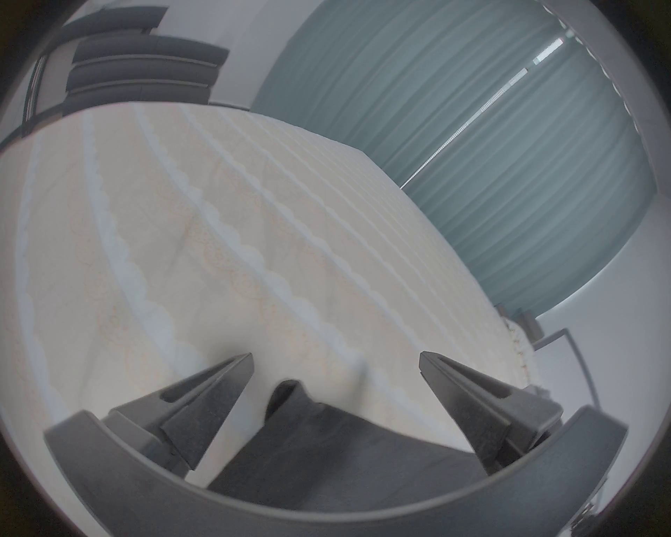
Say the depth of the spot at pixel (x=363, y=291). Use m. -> 0.187 m.
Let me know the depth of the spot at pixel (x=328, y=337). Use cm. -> 12.8 cm.
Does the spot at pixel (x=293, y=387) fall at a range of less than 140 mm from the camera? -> Yep.
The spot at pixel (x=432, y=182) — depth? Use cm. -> 110.6 cm.
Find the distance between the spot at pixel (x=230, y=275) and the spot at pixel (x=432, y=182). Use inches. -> 54.7 in.
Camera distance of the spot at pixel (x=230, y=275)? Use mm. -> 111 mm.
